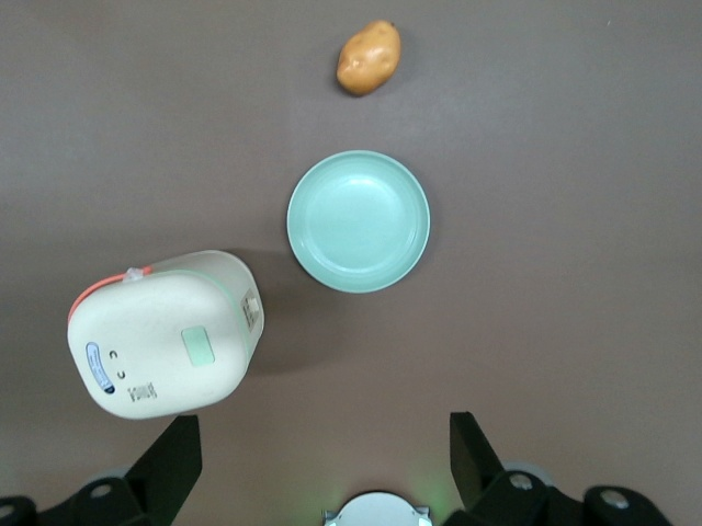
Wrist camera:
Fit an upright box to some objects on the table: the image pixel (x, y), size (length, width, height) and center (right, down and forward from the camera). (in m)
1. brown potato: [372, 55]; [0.090, 0.066, 0.053]; [0.023, -0.258, 0.539] m
2. turquoise plate: [359, 220]; [0.195, 0.194, 0.019]; [0.011, -0.057, 0.605] m

